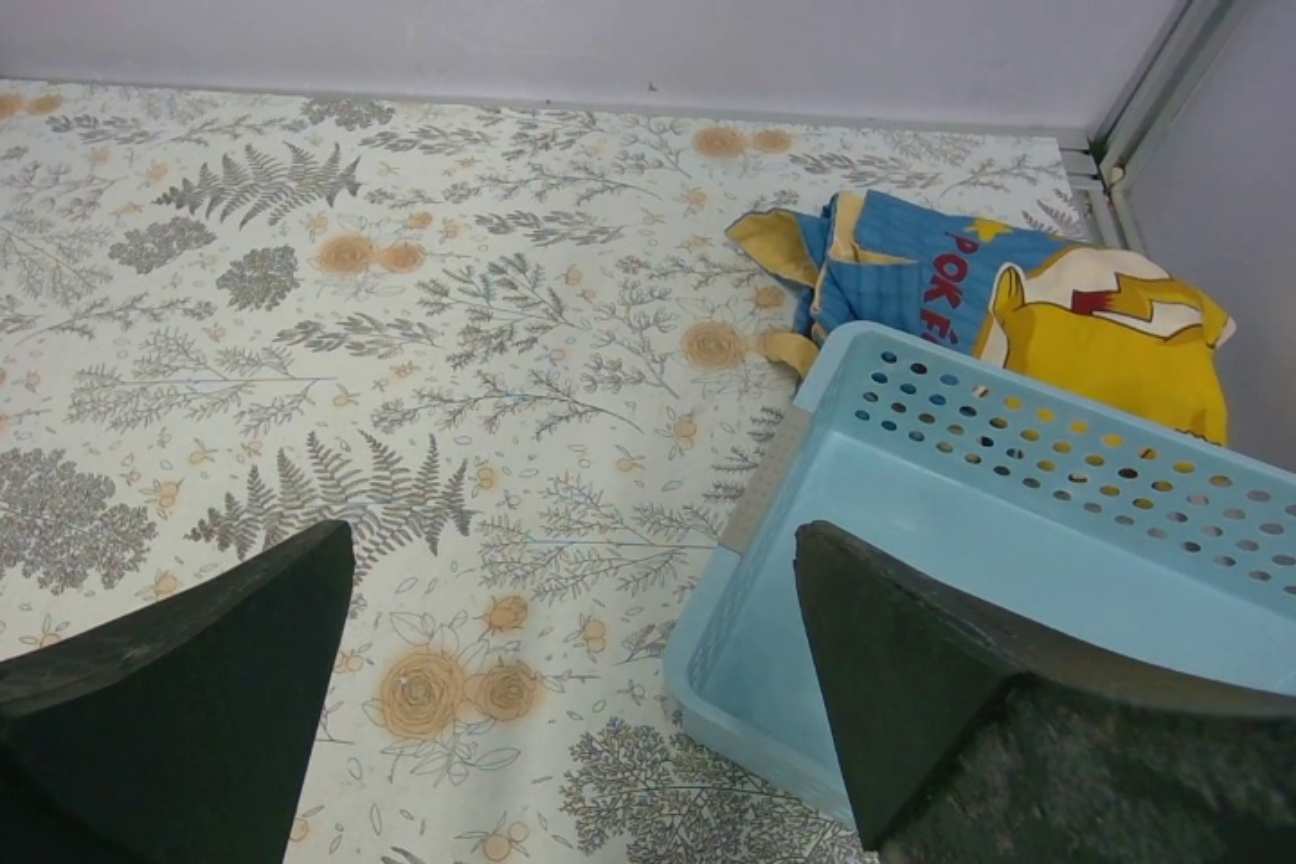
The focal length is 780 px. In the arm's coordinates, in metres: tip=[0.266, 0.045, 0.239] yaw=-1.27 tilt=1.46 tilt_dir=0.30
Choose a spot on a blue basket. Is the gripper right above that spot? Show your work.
Blue basket: pixel (1116, 530)
Going straight down, the gripper lands at: (601, 772)
Gap right in the picture ≈ 0.259 m
Gap up in the picture ≈ 0.107 m
Picture right, in the arm's axes = (cos(yaw), sin(yaw)) = (cos(-1.27), sin(-1.27)) = (0.296, -0.955)
Picture up, in the arm's axes = (-sin(yaw), cos(yaw)) = (0.955, 0.296)
Move = gap right × picture right + gap up × picture up = 0.259 × (0.296, -0.955) + 0.107 × (0.955, 0.296) = (0.179, -0.216) m
New position = tip + move = (0.266, 0.045) + (0.179, -0.216) = (0.445, -0.171) m
Length of the move = √(0.179² + (-0.216)²) = 0.281 m
Lined up (within 0.02 m)? 0.281 ≥ 0.02, so no
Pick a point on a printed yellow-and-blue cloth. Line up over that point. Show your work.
Printed yellow-and-blue cloth: pixel (1064, 310)
Going straight down, the gripper lands at: (601, 772)
Gap right in the picture ≈ 0.268 m
Gap up in the picture ≈ 0.237 m
Picture right, in the arm's axes = (cos(yaw), sin(yaw)) = (cos(-1.27), sin(-1.27)) = (0.296, -0.955)
Picture up, in the arm's axes = (-sin(yaw), cos(yaw)) = (0.955, 0.296)
Move = gap right × picture right + gap up × picture up = 0.268 × (0.296, -0.955) + 0.237 × (0.955, 0.296) = (0.306, -0.186) m
New position = tip + move = (0.266, 0.045) + (0.306, -0.186) = (0.572, -0.141) m
Length of the move = √(0.306² + (-0.186)²) = 0.358 m
Already lined up (within 0.02 m)? 0.358 ≥ 0.02, so no
